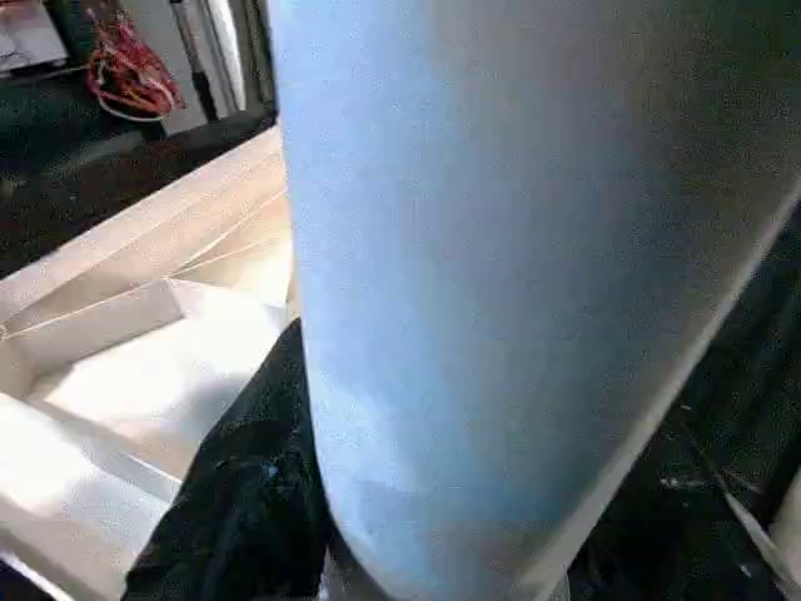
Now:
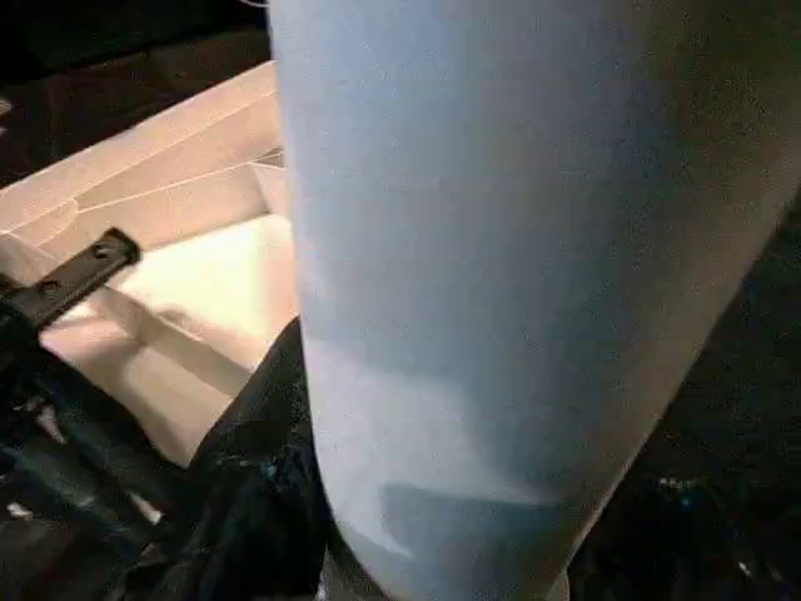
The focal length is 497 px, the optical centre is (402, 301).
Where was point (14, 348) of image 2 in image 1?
out of view
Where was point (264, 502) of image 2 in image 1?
on the gripper
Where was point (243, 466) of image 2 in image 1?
on the gripper
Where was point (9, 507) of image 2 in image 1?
out of view
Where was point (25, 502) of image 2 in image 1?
out of view
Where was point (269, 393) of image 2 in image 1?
on the gripper
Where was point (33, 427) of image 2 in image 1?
out of view
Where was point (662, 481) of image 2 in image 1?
on the gripper
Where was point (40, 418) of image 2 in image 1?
out of view
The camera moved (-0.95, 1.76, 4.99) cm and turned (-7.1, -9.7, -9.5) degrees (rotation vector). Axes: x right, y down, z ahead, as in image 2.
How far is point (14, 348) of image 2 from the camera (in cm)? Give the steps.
In image 1: out of view, so can't triangulate
Depth ≈ 17.1 cm
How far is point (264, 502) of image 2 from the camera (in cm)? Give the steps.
In image 1: it moves with the camera, so can't triangulate
Depth ≈ 6.5 cm
